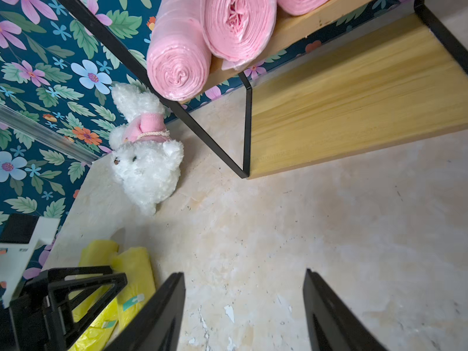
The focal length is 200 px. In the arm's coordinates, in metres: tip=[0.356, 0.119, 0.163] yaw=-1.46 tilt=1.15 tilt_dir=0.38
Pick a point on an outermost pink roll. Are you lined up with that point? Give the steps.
Outermost pink roll: at (179, 54)
Spot straight below the gripper: (321, 303)
Offset right in the picture: about -0.018 m
Offset up in the picture: about 0.125 m
Picture right, in the arm's axes = (cos(yaw), sin(yaw)) = (cos(-1.46), sin(-1.46)) = (0.111, -0.994)
Picture up, in the arm's axes = (-sin(yaw), cos(yaw)) = (0.994, 0.111)
Move = offset right * picture right + offset up * picture up = -0.018 * (0.111, -0.994) + 0.125 * (0.994, 0.111) = (0.122, 0.032) m
Goal = tip + move = (0.356, 0.119) + (0.122, 0.032) = (0.478, 0.151) m
Length of the move = sqrt(0.122^2 + 0.032^2) = 0.126 m
Lined up (within 0.02 m)? 0.126 >= 0.02, so no
